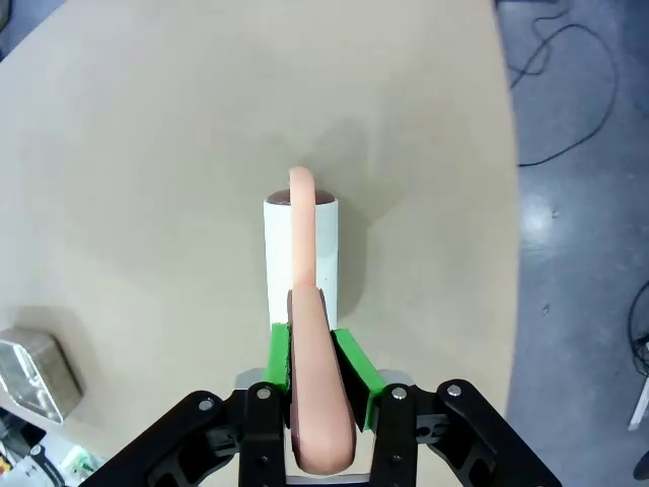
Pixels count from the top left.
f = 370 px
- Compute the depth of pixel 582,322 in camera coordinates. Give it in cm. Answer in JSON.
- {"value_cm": 97.3}
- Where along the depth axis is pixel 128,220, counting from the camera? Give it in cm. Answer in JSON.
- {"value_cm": 30.0}
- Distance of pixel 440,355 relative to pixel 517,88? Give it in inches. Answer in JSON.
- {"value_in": 34.4}
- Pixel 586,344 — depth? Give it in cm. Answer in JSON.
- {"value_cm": 99.0}
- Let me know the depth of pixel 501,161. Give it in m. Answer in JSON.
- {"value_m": 0.219}
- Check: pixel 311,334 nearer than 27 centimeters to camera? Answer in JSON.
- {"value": true}
